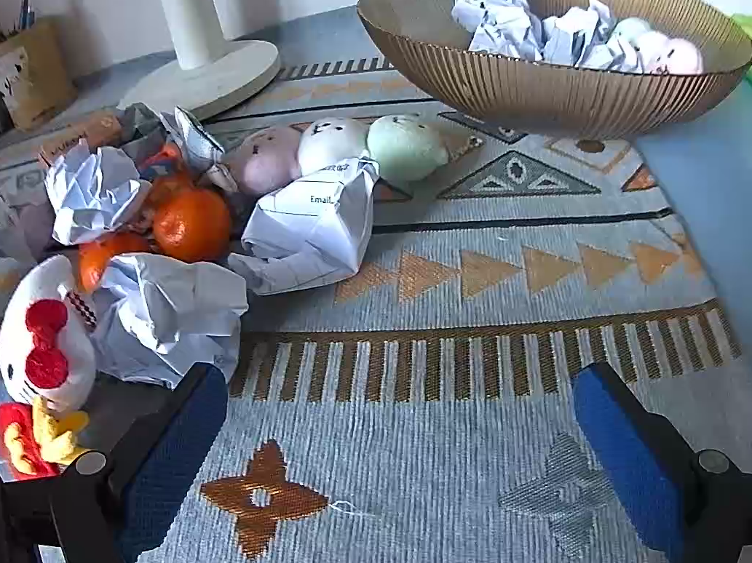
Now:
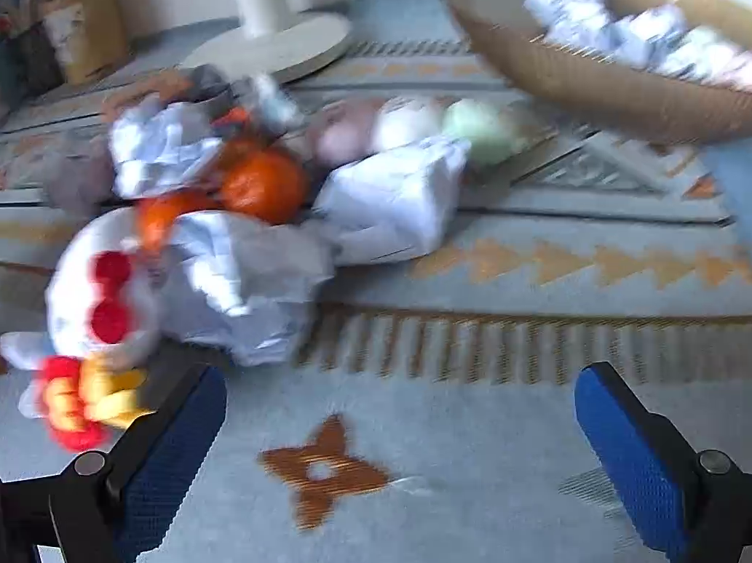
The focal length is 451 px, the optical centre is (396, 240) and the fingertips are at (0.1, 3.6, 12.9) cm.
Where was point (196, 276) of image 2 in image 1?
[126, 317]
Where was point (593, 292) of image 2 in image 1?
[524, 298]
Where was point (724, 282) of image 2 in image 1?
[665, 274]
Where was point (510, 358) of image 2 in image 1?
[440, 373]
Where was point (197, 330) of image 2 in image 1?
[134, 369]
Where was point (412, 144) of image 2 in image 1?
[330, 167]
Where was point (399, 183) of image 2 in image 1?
[318, 208]
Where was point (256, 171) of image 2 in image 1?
[182, 208]
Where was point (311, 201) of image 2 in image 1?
[239, 232]
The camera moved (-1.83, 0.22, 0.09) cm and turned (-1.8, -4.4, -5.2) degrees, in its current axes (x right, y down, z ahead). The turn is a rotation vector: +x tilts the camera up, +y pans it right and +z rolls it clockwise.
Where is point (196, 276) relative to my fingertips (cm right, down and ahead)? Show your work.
In image 1: (126, 317)
Lens distortion: too large to triangulate
Depth by eye ~ 14.4 cm
Right of the camera ~ -6.9 cm
Down from the camera ~ 1.2 cm
From the fingertips = (right, down, depth) - fingertips = (-6.9, 1.2, 14.4) - (0.1, 3.6, 12.9) = (-7.0, -2.4, 1.5) cm
Between the fingers? no
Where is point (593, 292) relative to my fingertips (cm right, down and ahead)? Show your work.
In image 1: (524, 298)
Lens distortion: too large to triangulate
Depth by eye ~ 17.4 cm
Right of the camera ~ 8.2 cm
Down from the camera ~ 2.2 cm
From the fingertips = (right, down, depth) - fingertips = (8.2, 2.2, 17.4) - (0.1, 3.6, 12.9) = (8.1, -1.4, 4.5) cm
Between the fingers? no
